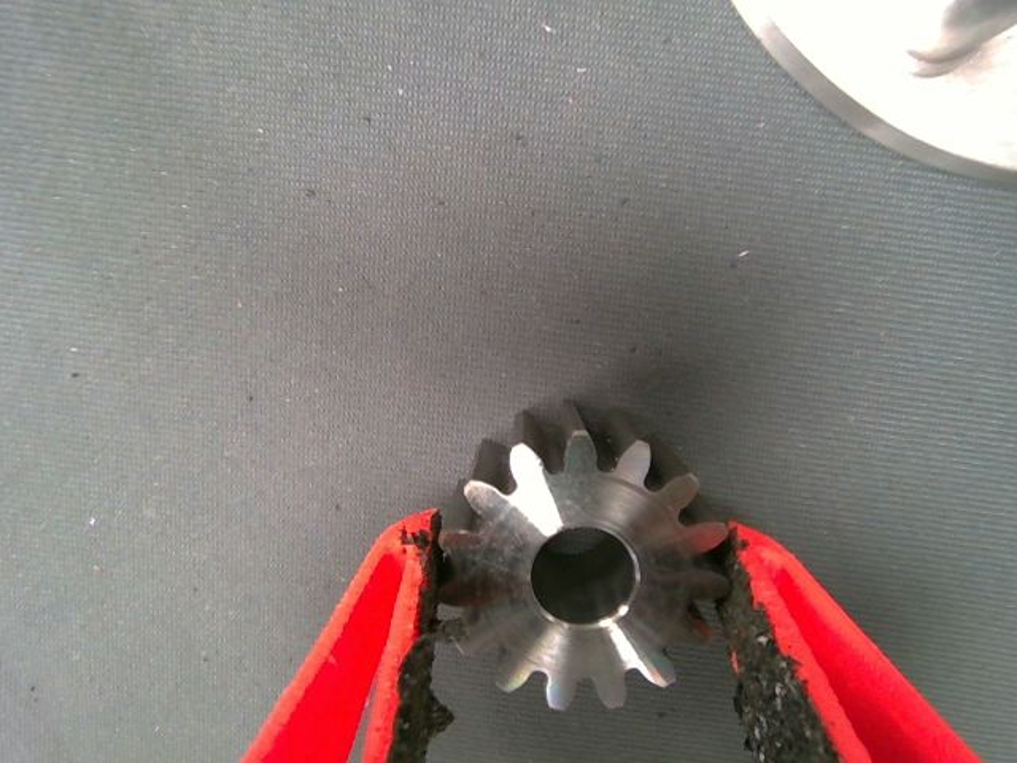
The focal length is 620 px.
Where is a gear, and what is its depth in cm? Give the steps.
Pixel: (577, 579)
Opposite edges: (534, 672), (640, 439)
Span in the image = sqrt((640 - 534)**2 + (672 - 439)**2) = 256 px
True span ~ 3.6 cm
Depth = focal length * true span / span in the image = 620 * 3.6 / 256 = 8.7 cm
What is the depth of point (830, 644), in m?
0.073
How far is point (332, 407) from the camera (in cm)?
11.4
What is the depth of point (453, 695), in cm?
12.3
